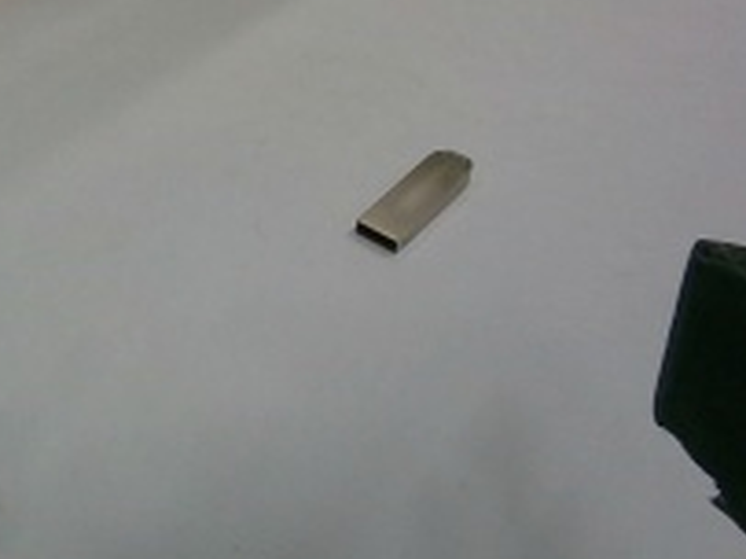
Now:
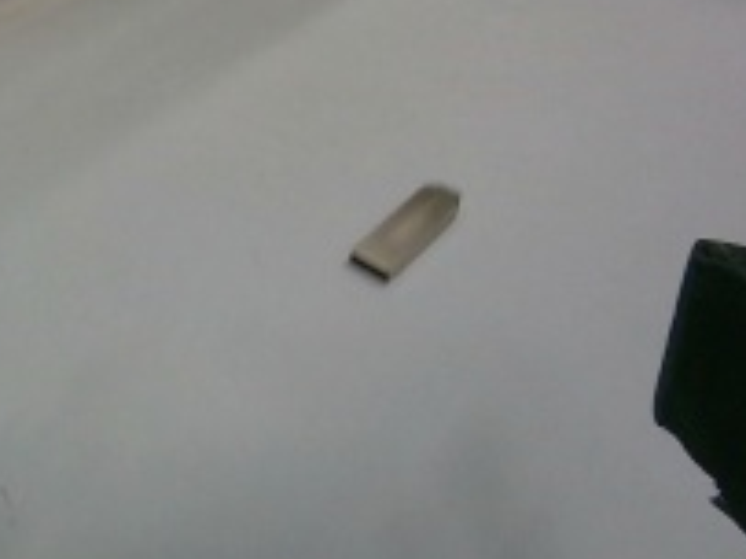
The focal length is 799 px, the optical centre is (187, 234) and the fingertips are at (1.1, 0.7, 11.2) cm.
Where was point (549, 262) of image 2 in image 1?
[565, 231]
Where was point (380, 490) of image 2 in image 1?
[390, 474]
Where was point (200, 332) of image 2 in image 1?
[198, 309]
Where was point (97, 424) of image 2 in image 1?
[92, 408]
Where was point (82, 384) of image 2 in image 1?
[76, 365]
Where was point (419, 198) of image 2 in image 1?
[429, 165]
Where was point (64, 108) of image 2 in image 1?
[58, 79]
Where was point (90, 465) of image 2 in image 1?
[85, 451]
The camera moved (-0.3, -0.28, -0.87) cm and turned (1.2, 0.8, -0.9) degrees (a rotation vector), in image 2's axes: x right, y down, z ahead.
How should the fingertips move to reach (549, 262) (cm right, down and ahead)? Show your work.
Match in image 1: (565, 231)
Lens distortion: small
Without the rotation = (565, 231) rotated by (-1.2, -0.8, 0.9) degrees = (551, 254)
Shift in y = 254 - 262 = -8 px, too small to triangulate
Depth ~ 20.2 cm
Right of the camera = (x - centre x) * depth / focal length = (549 - 187) * 20.2 / 799 = 9.2 cm
Down from the camera = (y - centre y) * depth / focal length = (262 - 234) * 20.2 / 799 = 0.7 cm
Offset = (right, down, depth) - fingertips = (9.2, 0.7, 20.2) - (1.1, 0.7, 11.2) = (8.1, 0.0, 9.0) cm
Between the fingers? no
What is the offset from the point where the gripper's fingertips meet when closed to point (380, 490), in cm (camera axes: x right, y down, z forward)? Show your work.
Match in image 1: (390, 474)
Lens distortion: small
Without the rotation = (390, 474) rotated by (-1.2, -0.8, 0.9) degrees = (376, 495)
Shift in y = 495 - 490 = 5 px, too small to triangulate
Depth ~ 16.0 cm
Right of the camera = (x - centre x) * depth / focal length = (380 - 187) * 16.0 / 799 = 3.9 cm
Down from the camera = (y - centre y) * depth / focal length = (490 - 234) * 16.0 / 799 = 5.1 cm
Offset = (right, down, depth) - fingertips = (3.9, 5.1, 16.0) - (1.1, 0.7, 11.2) = (2.8, 4.4, 4.8) cm
Between the fingers? no
